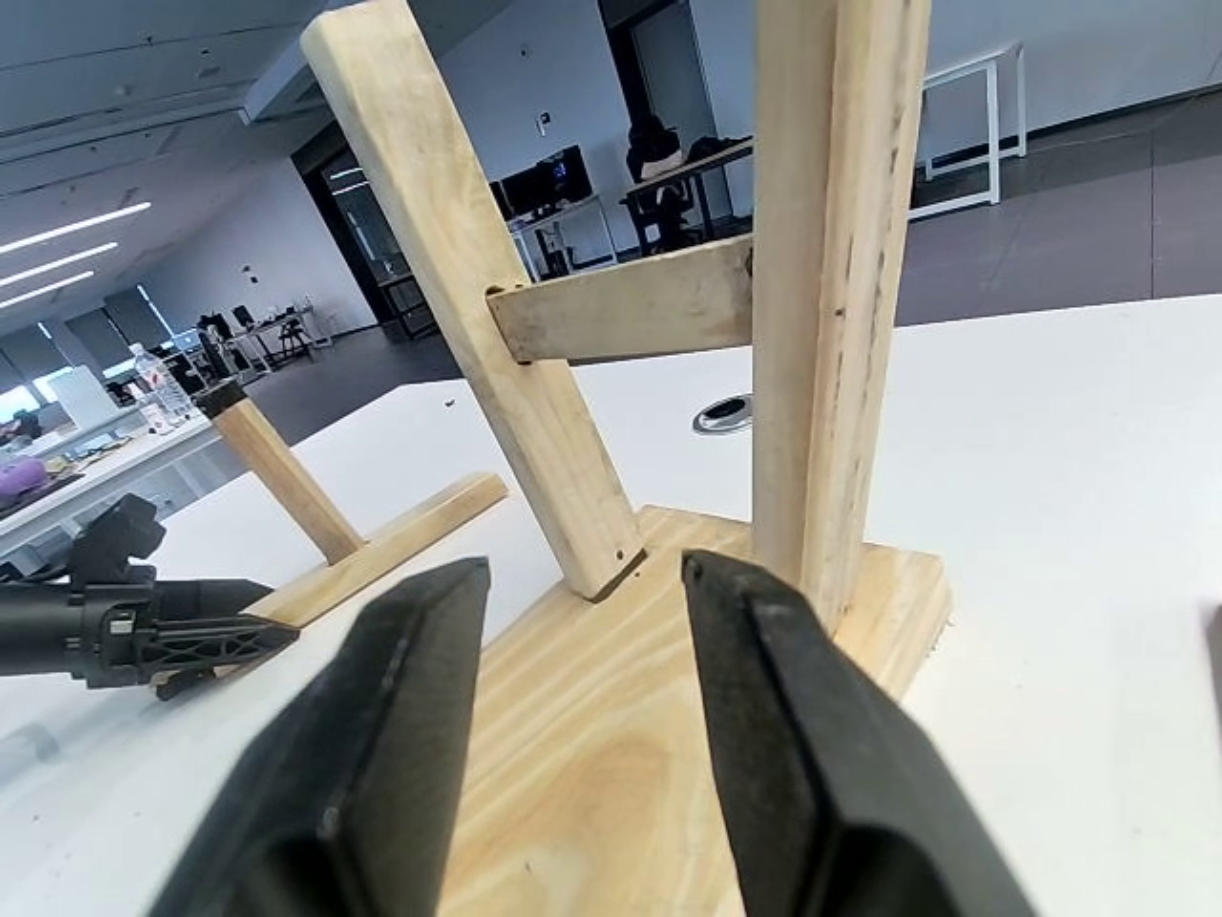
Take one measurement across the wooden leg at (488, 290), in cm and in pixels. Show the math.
Physical span: about 3.8 cm
Endpoints: (435, 316), (523, 274)
Span in pixels = sqrt((523 - 435)^2 + (316 - 274)^2) = 98 px
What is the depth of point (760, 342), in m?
0.145
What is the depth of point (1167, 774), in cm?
14.9
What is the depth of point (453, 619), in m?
0.081
